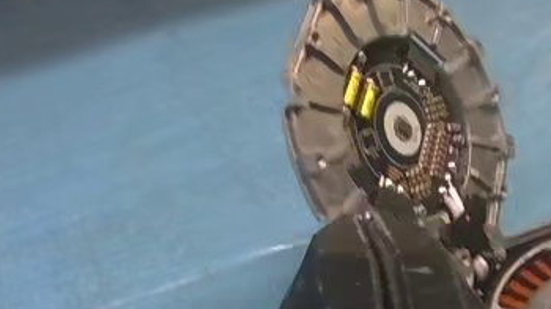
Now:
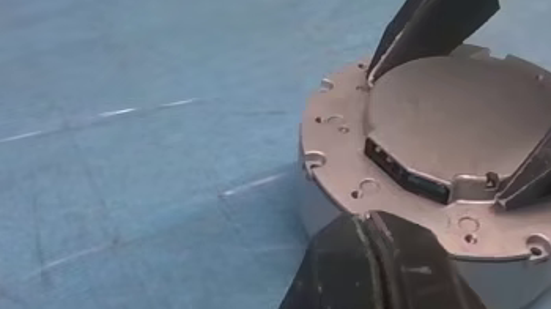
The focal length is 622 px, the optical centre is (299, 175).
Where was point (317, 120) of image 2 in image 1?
moved
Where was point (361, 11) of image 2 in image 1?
hidden
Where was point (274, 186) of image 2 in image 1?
out of view
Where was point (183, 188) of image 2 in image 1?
out of view
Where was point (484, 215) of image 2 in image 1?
moved
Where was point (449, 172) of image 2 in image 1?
moved
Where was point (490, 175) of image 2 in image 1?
moved
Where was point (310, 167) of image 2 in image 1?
moved
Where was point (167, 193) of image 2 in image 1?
out of view
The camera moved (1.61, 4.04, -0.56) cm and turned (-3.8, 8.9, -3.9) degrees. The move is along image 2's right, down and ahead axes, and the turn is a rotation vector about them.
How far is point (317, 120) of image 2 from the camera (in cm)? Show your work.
In image 1: it moved, so can't triangulate
Estimated depth: about 19.4 cm
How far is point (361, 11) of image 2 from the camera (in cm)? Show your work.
In image 1: hidden, so can't triangulate
Estimated depth: about 33.1 cm
